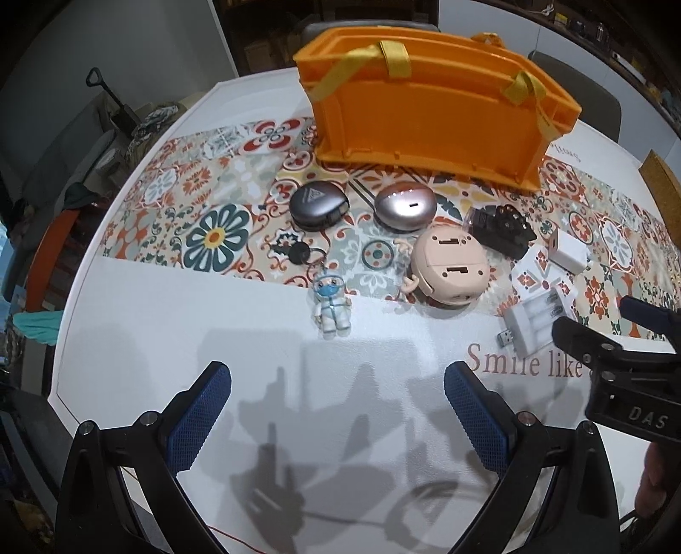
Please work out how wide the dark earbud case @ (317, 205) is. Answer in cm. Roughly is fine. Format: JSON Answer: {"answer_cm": 6}
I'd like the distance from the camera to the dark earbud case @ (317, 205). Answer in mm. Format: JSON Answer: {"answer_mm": 240}
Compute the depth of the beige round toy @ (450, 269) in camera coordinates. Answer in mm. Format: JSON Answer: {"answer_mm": 189}
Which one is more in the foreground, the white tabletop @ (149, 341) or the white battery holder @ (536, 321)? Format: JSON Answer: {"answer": "white battery holder"}
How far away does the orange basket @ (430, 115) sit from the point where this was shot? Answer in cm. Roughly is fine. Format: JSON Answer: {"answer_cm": 21}
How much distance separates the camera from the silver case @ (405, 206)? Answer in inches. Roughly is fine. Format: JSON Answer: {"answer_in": 9}
